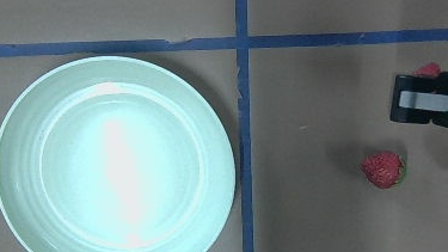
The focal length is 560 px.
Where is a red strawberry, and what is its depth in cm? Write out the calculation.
Pixel: (382, 168)
Edges: (367, 176), (404, 163)
Size in pixels = sqrt((404 - 367)^2 + (176 - 163)^2) = 39 px
Actual size: about 3.2 cm
Distance from the camera = focal length * actual size / size in pixels = 560 * 3.2 / 39 = 45.9 cm
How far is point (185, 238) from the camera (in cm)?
48.7
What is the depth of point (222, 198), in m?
0.476
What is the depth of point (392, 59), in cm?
46.8
